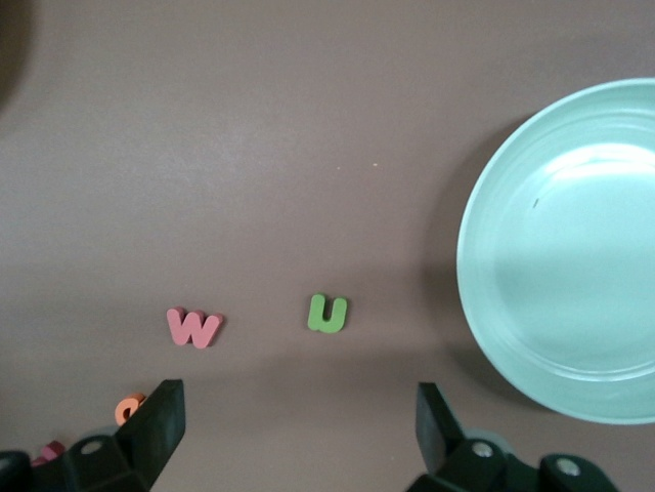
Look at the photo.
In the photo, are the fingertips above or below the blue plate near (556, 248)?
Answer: Below
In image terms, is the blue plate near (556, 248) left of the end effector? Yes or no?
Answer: No
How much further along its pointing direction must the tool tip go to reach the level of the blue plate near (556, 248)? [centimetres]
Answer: ~8.9cm
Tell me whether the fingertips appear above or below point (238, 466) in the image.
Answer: Above
